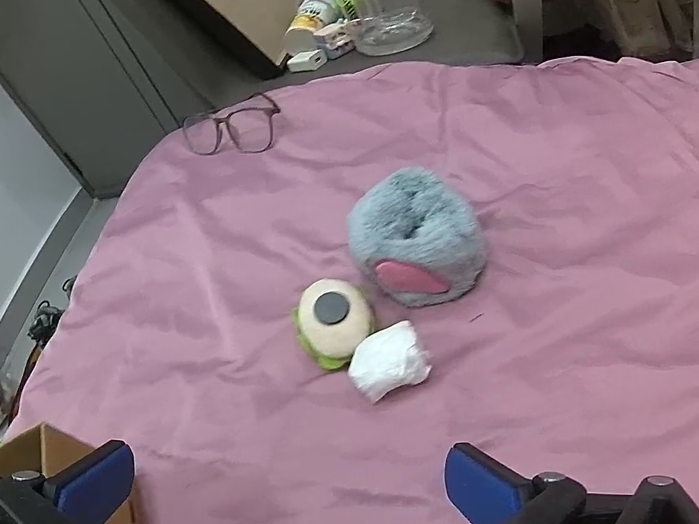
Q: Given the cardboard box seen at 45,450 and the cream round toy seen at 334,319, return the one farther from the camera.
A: the cream round toy
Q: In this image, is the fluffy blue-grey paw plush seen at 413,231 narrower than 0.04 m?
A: no
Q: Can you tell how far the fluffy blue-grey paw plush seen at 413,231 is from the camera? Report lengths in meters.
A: 0.320 m
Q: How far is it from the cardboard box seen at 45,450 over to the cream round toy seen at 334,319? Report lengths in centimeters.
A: 20.3 cm
